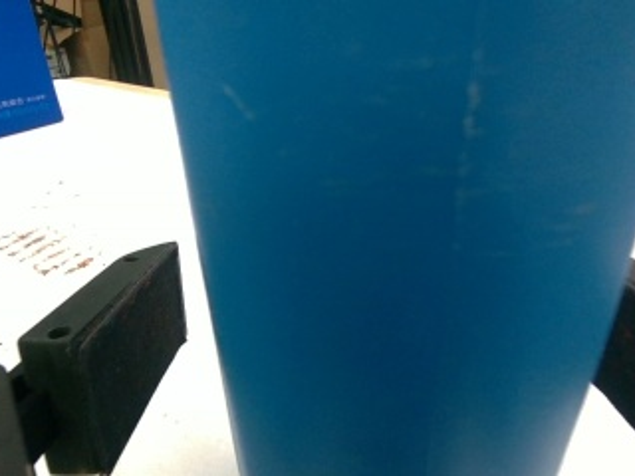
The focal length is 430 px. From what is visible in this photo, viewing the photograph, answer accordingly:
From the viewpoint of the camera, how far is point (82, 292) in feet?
0.245

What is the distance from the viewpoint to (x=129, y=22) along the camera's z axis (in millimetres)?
1336

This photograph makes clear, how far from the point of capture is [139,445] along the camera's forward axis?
0.142 m

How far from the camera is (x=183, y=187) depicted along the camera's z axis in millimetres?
313

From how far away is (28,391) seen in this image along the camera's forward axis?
6.4 centimetres

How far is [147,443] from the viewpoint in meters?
0.142

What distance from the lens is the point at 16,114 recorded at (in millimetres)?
416

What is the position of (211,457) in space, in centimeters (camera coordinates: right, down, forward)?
(-3.4, 7.0, 13.8)

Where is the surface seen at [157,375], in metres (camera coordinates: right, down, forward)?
(-0.031, 0.027, 0.084)

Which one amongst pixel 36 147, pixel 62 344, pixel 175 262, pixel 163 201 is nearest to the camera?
pixel 62 344

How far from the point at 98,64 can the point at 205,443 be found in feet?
7.720

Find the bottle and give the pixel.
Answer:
[421, 199]

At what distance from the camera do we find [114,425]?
0.225 ft

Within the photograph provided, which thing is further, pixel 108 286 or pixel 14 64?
pixel 14 64

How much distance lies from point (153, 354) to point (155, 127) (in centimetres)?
40.1

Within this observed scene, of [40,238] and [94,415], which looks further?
[40,238]

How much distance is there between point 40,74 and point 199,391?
0.410 metres
